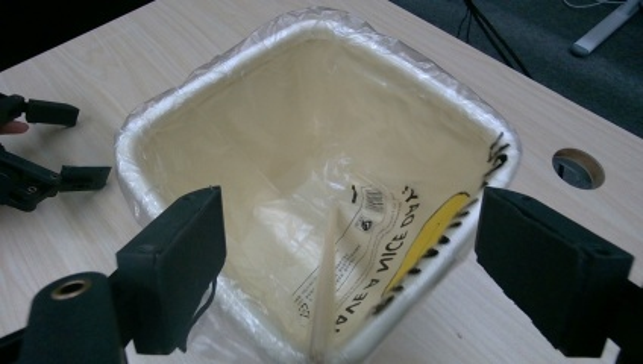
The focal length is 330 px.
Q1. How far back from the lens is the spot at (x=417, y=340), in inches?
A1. I'd estimate 9.9 in.

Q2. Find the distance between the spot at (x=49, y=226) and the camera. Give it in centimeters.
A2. It's roughly 29.7 cm from the lens.

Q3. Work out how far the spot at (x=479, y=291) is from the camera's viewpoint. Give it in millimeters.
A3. Around 270 mm.

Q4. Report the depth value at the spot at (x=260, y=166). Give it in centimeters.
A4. Roughly 26.5 cm.

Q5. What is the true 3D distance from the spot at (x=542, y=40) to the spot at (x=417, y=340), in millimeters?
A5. approx 1614 mm

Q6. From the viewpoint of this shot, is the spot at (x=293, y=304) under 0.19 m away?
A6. No

